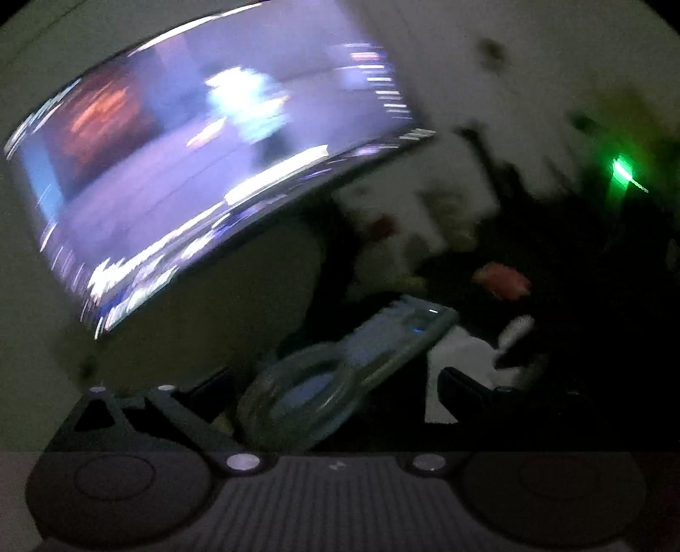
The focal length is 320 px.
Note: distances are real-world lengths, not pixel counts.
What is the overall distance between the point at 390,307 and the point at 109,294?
1.401 ft

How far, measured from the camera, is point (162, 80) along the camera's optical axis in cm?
31.2

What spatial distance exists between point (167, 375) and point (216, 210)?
1.340 feet

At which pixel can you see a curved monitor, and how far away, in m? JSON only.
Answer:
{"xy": [204, 178], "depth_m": 0.359}

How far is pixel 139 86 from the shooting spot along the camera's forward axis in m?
0.300

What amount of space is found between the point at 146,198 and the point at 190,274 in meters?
0.114

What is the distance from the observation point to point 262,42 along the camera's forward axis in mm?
355

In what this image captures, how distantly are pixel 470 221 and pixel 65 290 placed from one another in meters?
0.901

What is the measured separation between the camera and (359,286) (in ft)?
2.396

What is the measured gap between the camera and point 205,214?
1.197 ft

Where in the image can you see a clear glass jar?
[298, 395]

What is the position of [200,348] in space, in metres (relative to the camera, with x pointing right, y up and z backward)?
(-0.281, -0.115, -0.609)

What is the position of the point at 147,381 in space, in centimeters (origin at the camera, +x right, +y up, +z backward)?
(-40.0, -18.7, -57.0)

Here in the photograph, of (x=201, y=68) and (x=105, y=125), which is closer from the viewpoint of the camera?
(x=105, y=125)

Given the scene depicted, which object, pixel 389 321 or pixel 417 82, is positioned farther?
pixel 417 82

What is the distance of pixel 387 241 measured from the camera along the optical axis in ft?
2.463

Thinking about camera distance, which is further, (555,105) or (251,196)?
(555,105)

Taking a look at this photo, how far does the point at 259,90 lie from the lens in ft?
1.209

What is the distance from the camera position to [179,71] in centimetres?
31.9
